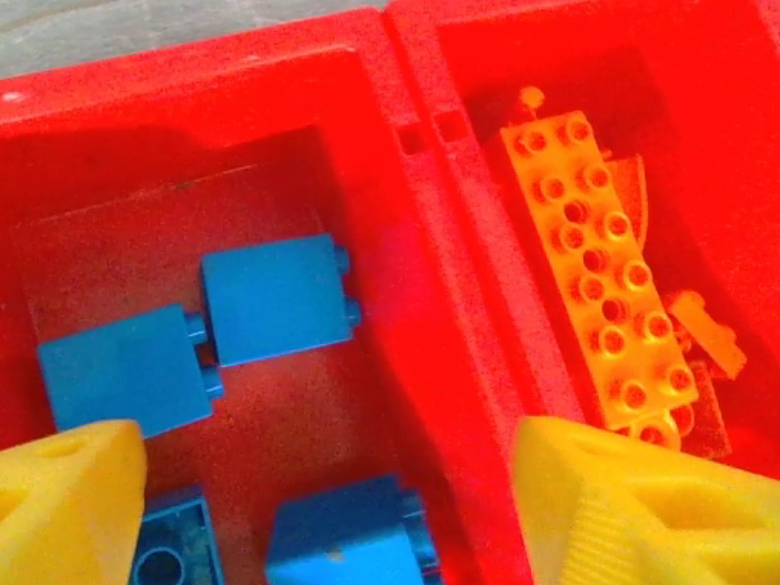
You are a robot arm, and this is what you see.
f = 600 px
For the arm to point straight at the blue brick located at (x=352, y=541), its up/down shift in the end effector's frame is 67 millimetres down.
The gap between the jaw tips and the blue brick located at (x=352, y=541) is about 77 millimetres.
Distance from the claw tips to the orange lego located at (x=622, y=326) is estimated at 125 millimetres.
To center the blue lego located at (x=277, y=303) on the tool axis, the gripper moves 14 millimetres left and 21 millimetres down.
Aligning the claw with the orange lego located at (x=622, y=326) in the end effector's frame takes 89 millimetres right and 32 millimetres down.
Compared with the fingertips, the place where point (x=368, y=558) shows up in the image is lower.
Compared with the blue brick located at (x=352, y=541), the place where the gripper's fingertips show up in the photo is higher.
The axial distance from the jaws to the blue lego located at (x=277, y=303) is 76 millimetres.
